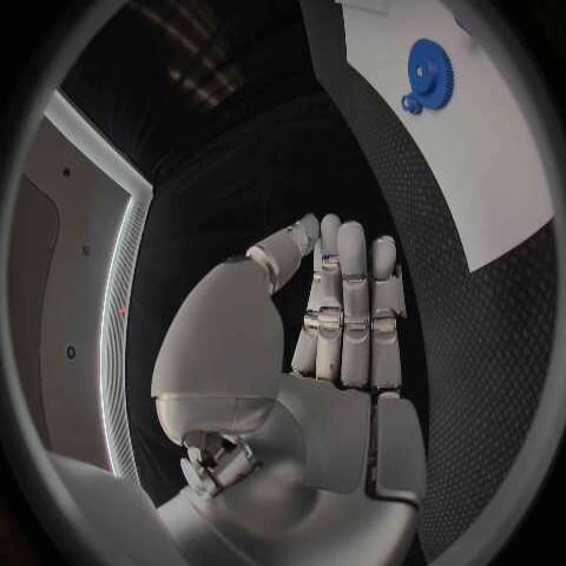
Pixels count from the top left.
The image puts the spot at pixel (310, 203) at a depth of 70.2 centimeters.
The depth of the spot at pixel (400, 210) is 22.8 centimeters.
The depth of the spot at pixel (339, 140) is 74.8 centimeters.
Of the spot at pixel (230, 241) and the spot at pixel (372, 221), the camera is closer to the spot at pixel (372, 221).
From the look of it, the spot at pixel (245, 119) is 103.8 centimeters from the camera.
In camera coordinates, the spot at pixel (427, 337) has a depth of 20.9 centimeters.
